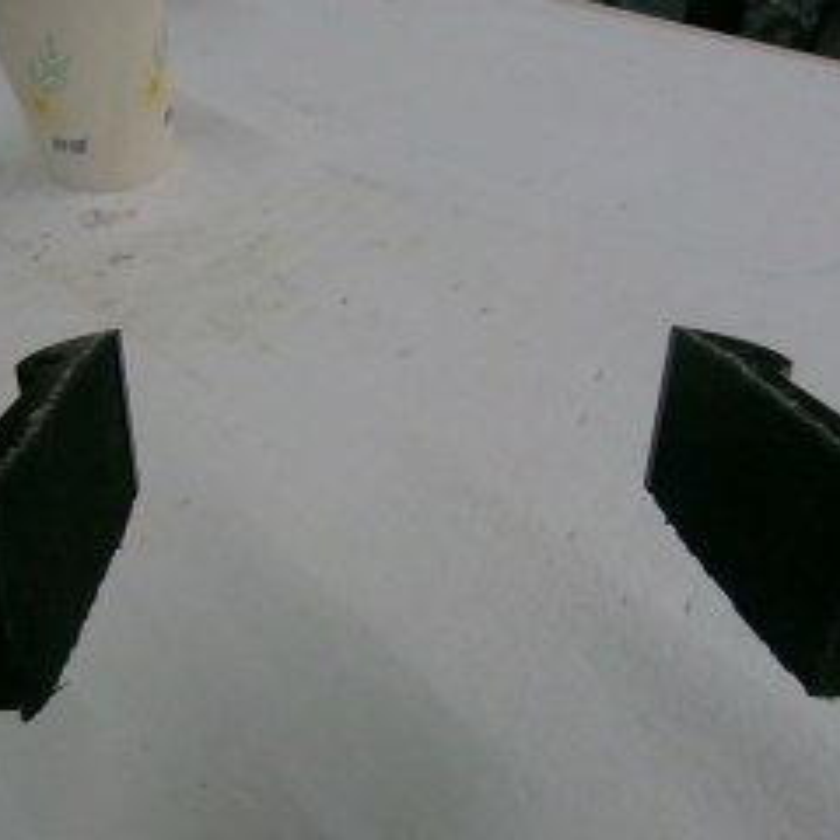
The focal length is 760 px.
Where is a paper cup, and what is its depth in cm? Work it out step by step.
Pixel: (82, 47)
Edges: (16, 97), (170, 89)
Apparent span = sqrt((170 - 16)^2 + (97 - 89)^2) = 154 px
True span: about 5.6 cm
Depth = focal length * true span / apparent span = 760 * 5.6 / 154 = 27.6 cm
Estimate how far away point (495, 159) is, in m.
0.31
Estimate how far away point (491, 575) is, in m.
0.17
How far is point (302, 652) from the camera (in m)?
0.16
